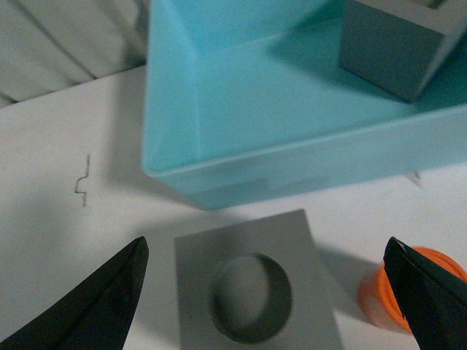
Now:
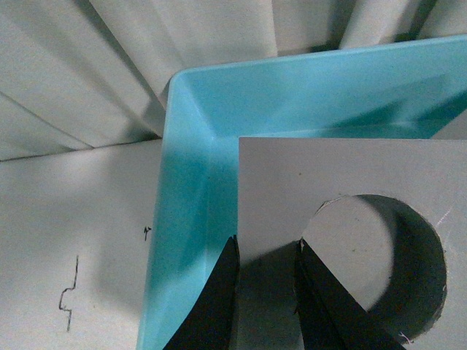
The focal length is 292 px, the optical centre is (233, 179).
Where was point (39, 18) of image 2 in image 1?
out of view
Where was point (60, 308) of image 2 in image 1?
[77, 192]
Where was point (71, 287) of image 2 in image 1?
[84, 176]
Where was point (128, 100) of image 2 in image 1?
[125, 14]
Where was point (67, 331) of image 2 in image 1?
[83, 206]
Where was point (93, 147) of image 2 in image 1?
[95, 78]
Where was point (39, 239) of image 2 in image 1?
[56, 148]
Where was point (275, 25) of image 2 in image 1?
out of view
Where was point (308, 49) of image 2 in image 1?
out of view
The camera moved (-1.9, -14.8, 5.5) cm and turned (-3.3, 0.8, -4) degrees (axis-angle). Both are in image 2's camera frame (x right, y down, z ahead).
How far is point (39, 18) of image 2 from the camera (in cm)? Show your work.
Match in image 1: out of view, so can't triangulate
Depth by eye ~ 18.6 cm
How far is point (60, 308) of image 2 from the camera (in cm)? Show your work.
Match in image 1: (77, 192)
Lens distortion: small
Corrected for the turn = (77, 192) rotated by (3.3, -0.8, 4) degrees = (72, 164)
Parallax in y = 164 - 308 = -144 px
Pixels from centre = 164 - 179 = -15 px
Depth = (focal length * move down - pixels from centre * move ahead) / parallax = (292 * (-14.8) - (-15) * 5.5) / (-144) = (-4321.6 - (-82.5)) / (-144) = -4239.1 / (-144) = 29.4 cm
